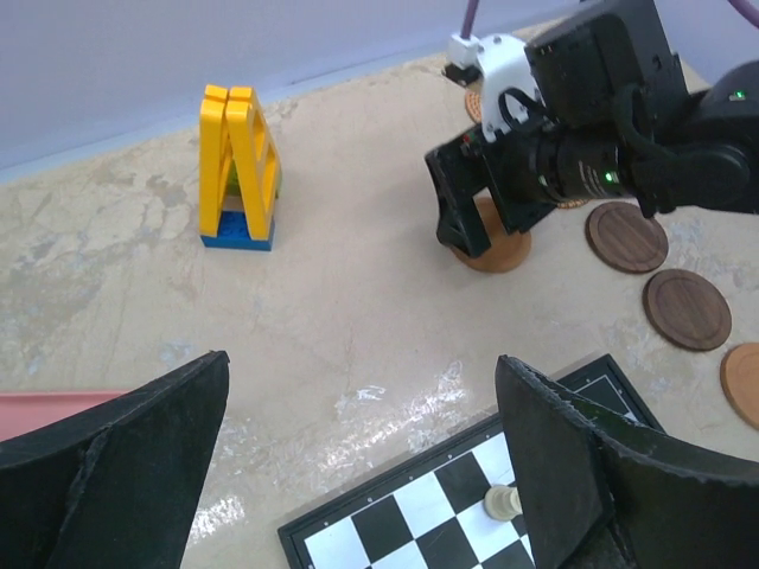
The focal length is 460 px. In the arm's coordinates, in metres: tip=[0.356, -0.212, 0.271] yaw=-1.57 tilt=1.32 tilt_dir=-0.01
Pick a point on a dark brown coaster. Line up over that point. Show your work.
Dark brown coaster: at (686, 308)
Where the gripper would land: (353, 464)
Gap right in the image ≈ 0.330 m
Gap up in the image ≈ 0.150 m
Image right, in the arm's axes = (cos(yaw), sin(yaw)) = (cos(-1.57), sin(-1.57)) = (0.001, -1.000)
Image up, in the arm's axes = (-sin(yaw), cos(yaw)) = (1.000, 0.001)
Move = gap right × image right + gap up × image up = 0.330 × (0.001, -1.000) + 0.150 × (1.000, 0.001) = (0.150, -0.330) m
New position = tip + move = (0.356, -0.212) + (0.150, -0.330) = (0.506, -0.542) m
Distance to move = √(0.150² + (-0.330)²) = 0.362 m
Lined up to begin with (within 0.02 m)? 0.362 ≥ 0.02, so no
